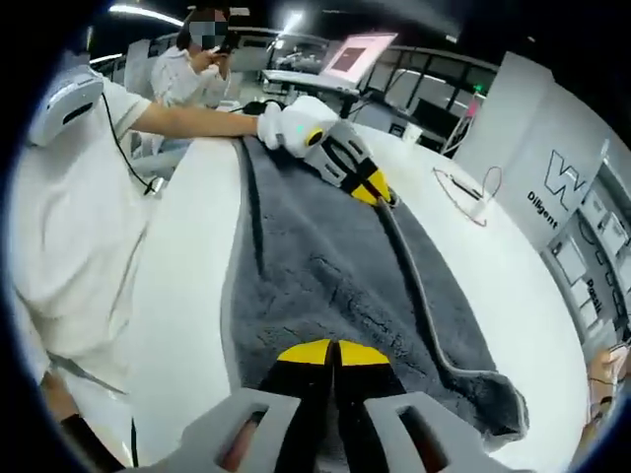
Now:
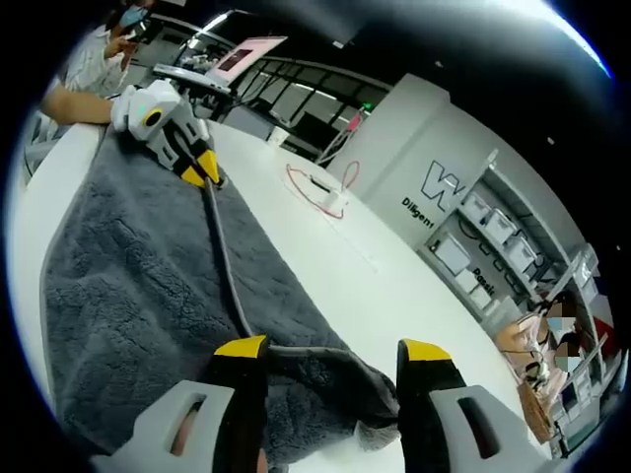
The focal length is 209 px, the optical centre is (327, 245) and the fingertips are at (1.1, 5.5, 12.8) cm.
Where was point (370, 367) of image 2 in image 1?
[516, 388]
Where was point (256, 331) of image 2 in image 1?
[445, 355]
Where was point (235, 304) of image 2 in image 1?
[430, 333]
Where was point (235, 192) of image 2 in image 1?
[408, 212]
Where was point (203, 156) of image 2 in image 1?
[374, 175]
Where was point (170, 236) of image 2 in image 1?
[366, 268]
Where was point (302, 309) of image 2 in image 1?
[472, 334]
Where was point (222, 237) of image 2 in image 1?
[414, 267]
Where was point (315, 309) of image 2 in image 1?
[480, 334]
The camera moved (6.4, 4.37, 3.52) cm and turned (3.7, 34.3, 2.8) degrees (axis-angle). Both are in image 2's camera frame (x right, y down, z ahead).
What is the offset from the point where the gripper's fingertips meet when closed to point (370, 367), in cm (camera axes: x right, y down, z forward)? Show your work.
Match in image 1: (516, 388)
Lens distortion: too large to triangulate
Estimated depth ≈ 12.1 cm
Right of the camera ≈ 2.9 cm
Down from the camera ≈ 8.2 cm
From the fingertips = (right, down, depth) − fingertips = (2.9, 8.2, 12.1) − (1.1, 5.5, 12.8) = (1.8, 2.7, -0.7) cm
Between the fingers? no
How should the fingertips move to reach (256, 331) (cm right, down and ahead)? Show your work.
Match in image 1: (445, 355)
Lens distortion: too large to triangulate
Estimated depth ≈ 14.2 cm
Right of the camera ≈ -5.3 cm
Down from the camera ≈ 6.5 cm
From the fingertips = (right, down, depth) − fingertips = (-5.3, 6.5, 14.2) − (1.1, 5.5, 12.8) = (-6.4, 1.0, 1.4) cm
Between the fingers? no
